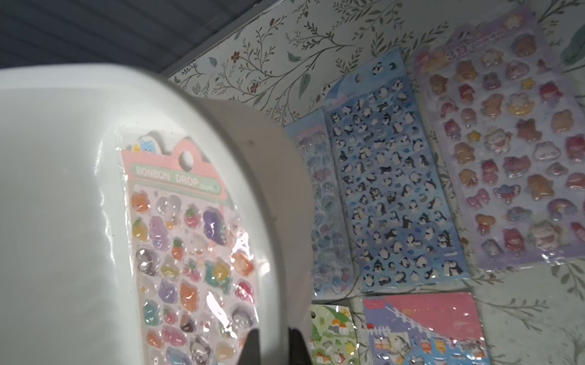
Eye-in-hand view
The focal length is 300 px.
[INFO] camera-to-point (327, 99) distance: 36 cm
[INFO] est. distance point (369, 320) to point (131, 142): 26 cm
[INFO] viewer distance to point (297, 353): 8 cm
